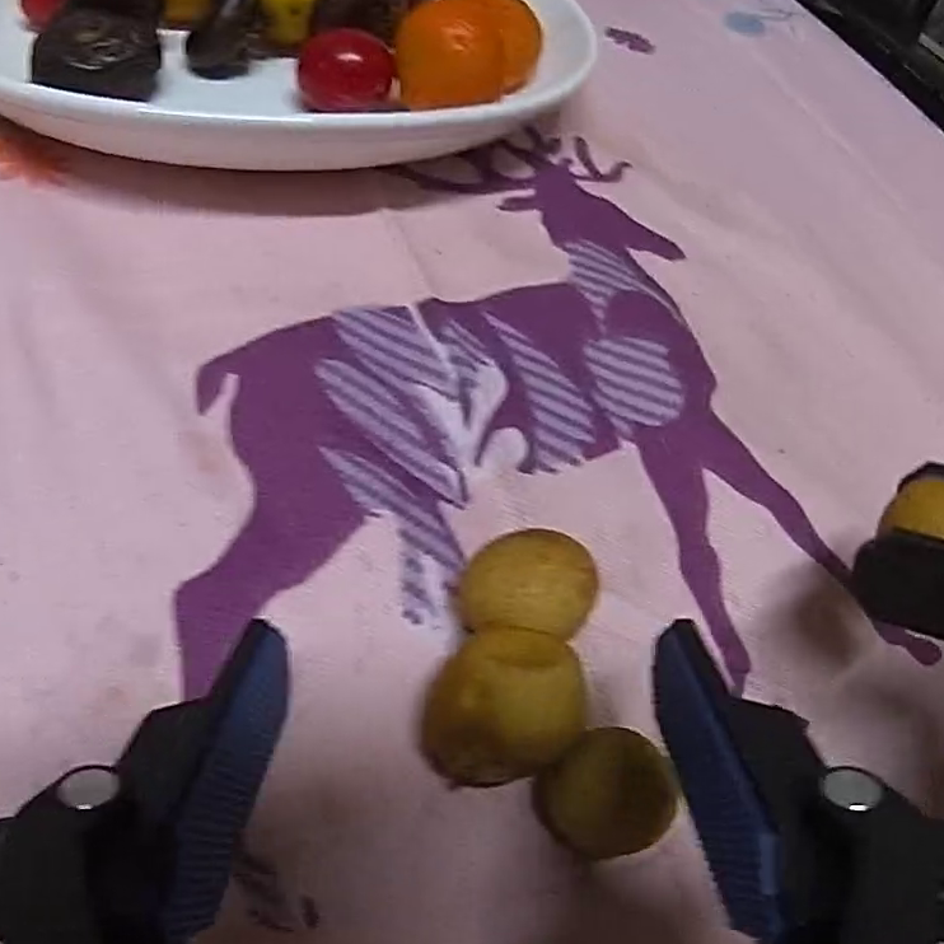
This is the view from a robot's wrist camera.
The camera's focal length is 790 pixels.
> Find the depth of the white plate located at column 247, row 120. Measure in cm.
18 cm
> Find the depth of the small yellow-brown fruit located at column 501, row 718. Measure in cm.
12 cm
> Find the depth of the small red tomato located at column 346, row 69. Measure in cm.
22 cm
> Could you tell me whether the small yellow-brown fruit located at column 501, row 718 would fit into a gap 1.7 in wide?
Yes
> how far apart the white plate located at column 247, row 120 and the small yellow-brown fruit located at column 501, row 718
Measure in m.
0.15 m
